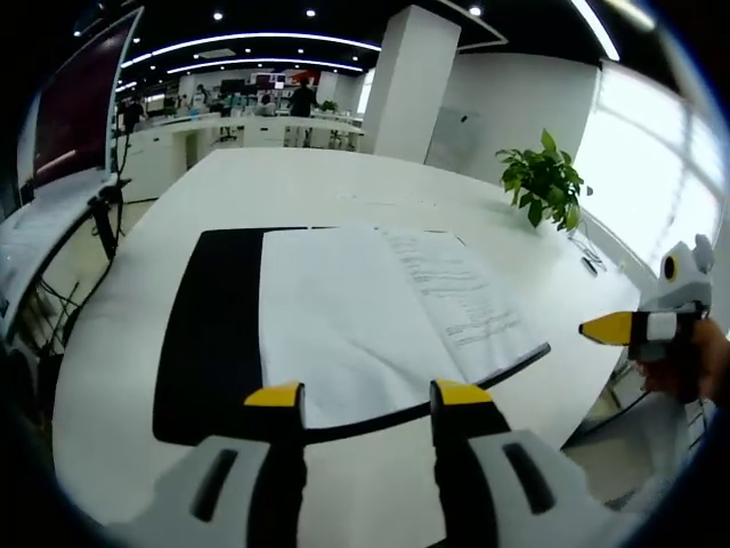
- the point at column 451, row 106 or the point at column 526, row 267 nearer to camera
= point at column 526, row 267
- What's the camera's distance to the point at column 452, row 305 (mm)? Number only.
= 297
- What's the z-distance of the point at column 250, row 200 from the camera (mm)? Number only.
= 436
